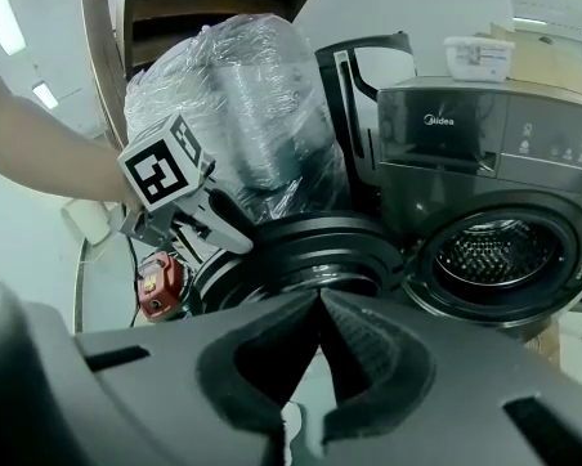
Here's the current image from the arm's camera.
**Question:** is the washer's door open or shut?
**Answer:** the door is open, so you can see the metal drum inside.

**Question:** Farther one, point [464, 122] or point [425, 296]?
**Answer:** Point [425, 296]

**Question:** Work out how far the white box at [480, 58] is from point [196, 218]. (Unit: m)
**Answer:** Approx. 0.603 meters

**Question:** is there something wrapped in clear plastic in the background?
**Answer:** yes, there is

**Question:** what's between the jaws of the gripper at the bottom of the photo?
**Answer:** it doesn't look like it's gripping anything.

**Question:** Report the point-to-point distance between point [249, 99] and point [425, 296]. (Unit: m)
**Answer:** Approx. 0.685 meters

